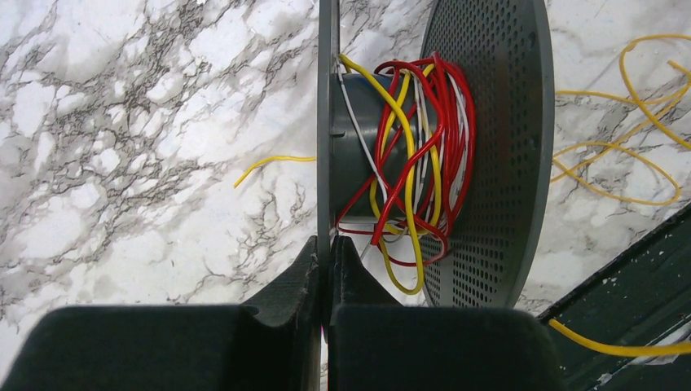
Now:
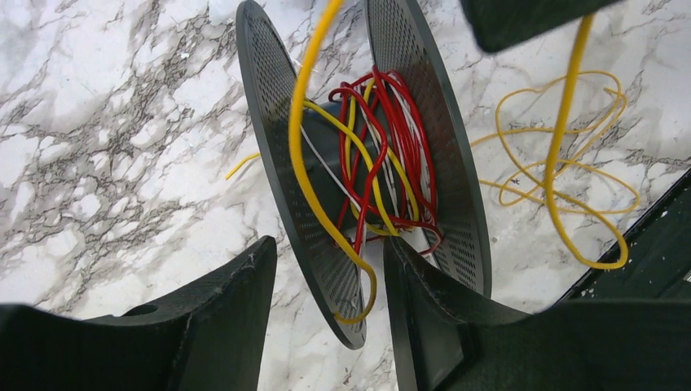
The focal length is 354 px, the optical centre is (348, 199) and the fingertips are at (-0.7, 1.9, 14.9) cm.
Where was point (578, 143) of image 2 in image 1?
[626, 124]
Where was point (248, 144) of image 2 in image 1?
[267, 105]
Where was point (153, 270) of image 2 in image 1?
[173, 227]
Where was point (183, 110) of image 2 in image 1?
[200, 64]
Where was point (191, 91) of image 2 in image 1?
[207, 43]
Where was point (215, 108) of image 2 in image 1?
[233, 63]
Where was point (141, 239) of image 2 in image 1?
[160, 197]
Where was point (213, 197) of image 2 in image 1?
[232, 159]
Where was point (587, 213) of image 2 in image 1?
[624, 200]
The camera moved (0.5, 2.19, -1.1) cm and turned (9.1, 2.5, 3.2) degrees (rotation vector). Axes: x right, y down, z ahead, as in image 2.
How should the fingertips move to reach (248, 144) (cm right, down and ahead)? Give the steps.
Match in image 1: (267, 105)
Lens distortion: small
Corrected for the turn = (267, 105) rotated by (-9.1, -2.5, -3.2) degrees = (250, 167)
Parallax in y = 167 - 144 = 23 px
Pixels from centre = 167 - 199 = -32 px
Depth = (focal length · move down - pixels from centre · move ahead) / parallax = (354 · 2.19 - (-32) · (-1.1)) / 23 = (775.26 - 35.2) / 23 = 740.06 / 23 = 32.2 cm
Right of the camera = (x - centre x) · depth / focal length = (248 - 348) · 32.2 / 354 = -9.1 cm
Down from the camera = (y - centre y) · depth / focal length = (144 - 199) · 32.2 / 354 = -5.0 cm
Offset = (right, down, depth) - fingertips = (-9.1, -5.0, 32.2) - (-0.7, 1.9, 14.9) = (-8.4, -6.9, 17.3) cm
Is that point where the fingertips would close? no
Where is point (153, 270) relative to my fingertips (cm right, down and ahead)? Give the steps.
Match in image 1: (173, 227)
Lens distortion: small
Corrected for the turn = (173, 227) rotated by (-9.1, -2.5, -3.2) degrees = (152, 297)
Parallax in y = 297 - 270 = 27 px
Pixels from centre = 297 - 199 = 98 px
Depth = (focal length · move down - pixels from centre · move ahead) / parallax = (354 · 2.19 - 98 · (-1.1)) / 27 = (775.26 - (-107.8)) / 27 = 883.06 / 27 = 32.7 cm
Right of the camera ≈ -18.2 cm
Down from the camera ≈ 6.6 cm
Offset = (right, down, depth) - fingertips = (-18.2, 6.6, 32.7) - (-0.7, 1.9, 14.9) = (-17.5, 4.7, 17.8) cm
Is that point where the fingertips would close? no
